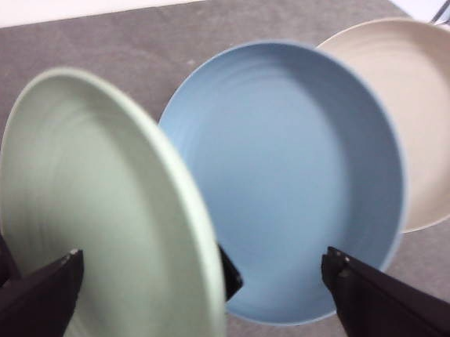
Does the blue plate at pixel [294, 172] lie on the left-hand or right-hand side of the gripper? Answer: right
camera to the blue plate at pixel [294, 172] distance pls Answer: approximately 10.4 inches
